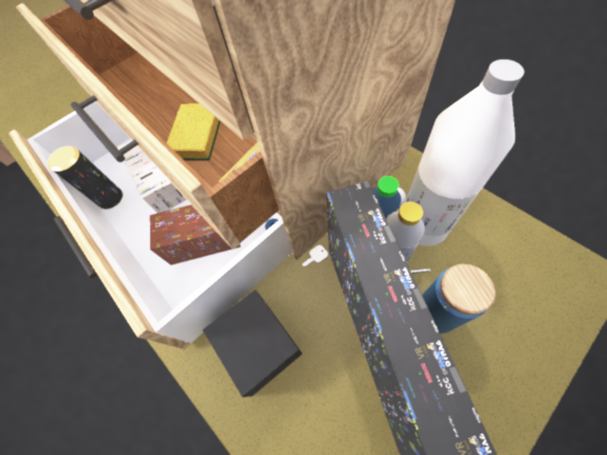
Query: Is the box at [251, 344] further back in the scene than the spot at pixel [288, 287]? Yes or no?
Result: no
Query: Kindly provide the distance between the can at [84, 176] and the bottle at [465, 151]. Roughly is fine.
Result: roughly 0.60 meters
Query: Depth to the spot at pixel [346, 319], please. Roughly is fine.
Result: roughly 0.51 meters
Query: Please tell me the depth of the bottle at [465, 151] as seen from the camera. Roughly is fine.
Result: roughly 0.34 meters
